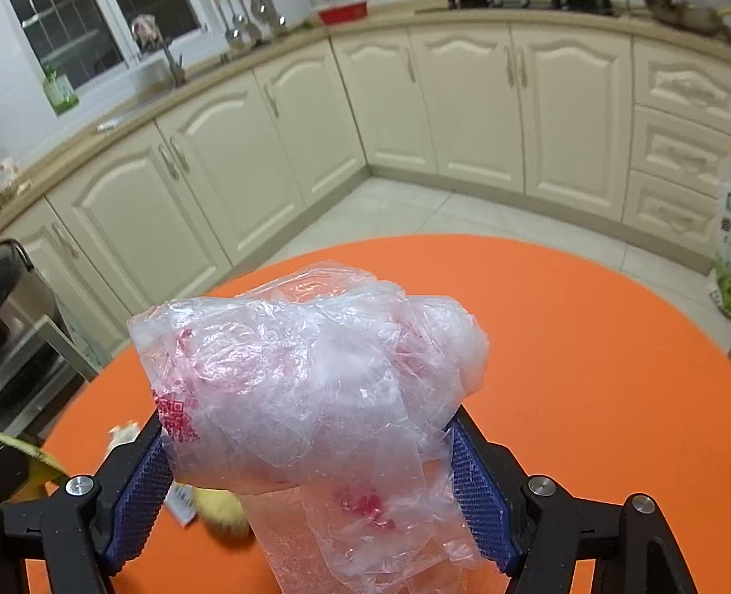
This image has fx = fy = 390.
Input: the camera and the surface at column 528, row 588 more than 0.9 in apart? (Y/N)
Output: Y
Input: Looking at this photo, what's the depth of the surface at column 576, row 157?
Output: about 1.138 m
